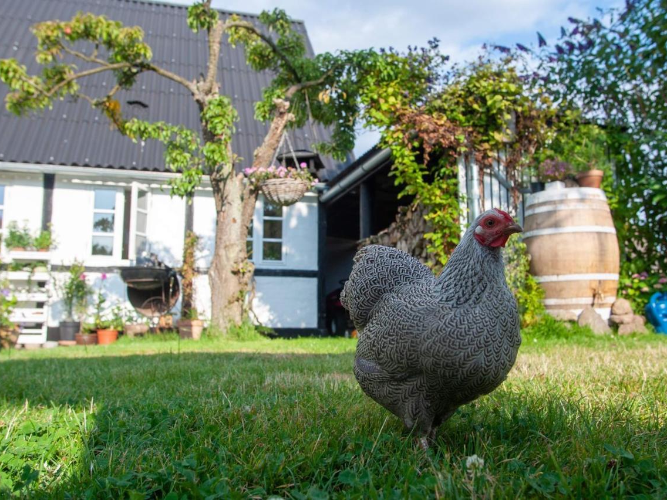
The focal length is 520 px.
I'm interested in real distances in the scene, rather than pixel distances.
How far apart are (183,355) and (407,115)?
13.7 ft

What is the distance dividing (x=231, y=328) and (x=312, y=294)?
346cm

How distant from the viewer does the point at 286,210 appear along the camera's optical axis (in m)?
11.7

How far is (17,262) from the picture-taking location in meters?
10.0

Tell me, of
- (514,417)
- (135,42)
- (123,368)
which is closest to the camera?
(514,417)

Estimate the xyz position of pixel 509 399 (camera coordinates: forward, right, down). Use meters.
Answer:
(2.65, 0.90, 0.76)

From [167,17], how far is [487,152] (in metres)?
12.9

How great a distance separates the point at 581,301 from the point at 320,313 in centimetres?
611

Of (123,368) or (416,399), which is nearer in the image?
(416,399)

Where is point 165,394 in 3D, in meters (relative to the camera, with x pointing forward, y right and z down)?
(3.09, -0.99, 0.85)

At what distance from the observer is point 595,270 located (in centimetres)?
641

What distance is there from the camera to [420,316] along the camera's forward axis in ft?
6.33

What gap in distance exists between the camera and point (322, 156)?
12654 millimetres

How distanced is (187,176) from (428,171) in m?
3.57

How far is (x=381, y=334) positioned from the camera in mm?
2056

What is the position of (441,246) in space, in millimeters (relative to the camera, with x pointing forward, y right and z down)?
(6847, 1420, -50)

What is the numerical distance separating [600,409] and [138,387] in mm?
2689

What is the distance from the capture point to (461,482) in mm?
1547

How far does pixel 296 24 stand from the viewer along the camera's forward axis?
16.4 m

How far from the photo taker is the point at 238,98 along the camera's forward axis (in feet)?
43.2

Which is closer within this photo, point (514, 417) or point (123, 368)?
point (514, 417)

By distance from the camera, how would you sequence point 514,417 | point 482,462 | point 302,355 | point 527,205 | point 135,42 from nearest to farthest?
1. point 482,462
2. point 514,417
3. point 302,355
4. point 527,205
5. point 135,42
